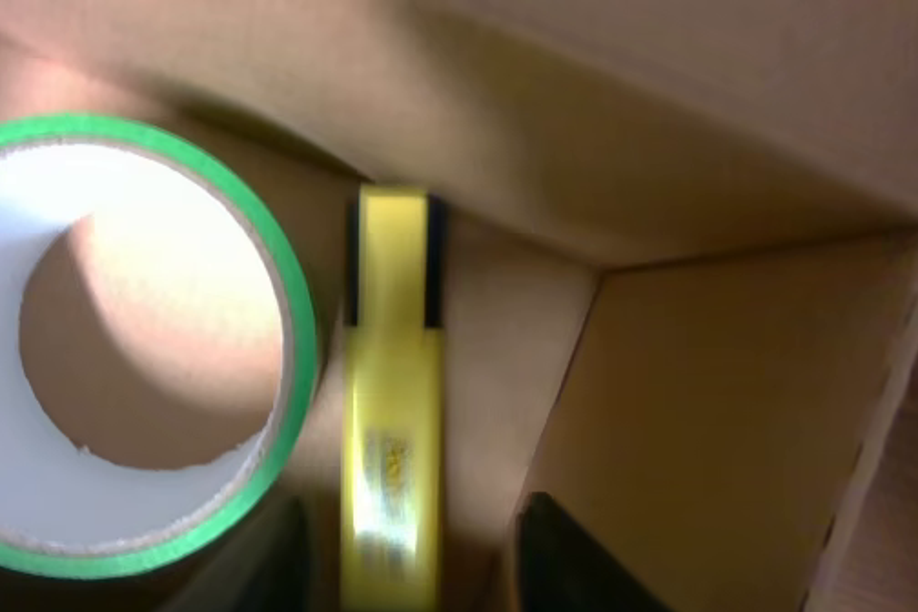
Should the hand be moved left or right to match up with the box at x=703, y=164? Easy: right.
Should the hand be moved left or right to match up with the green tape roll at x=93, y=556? Easy: left.
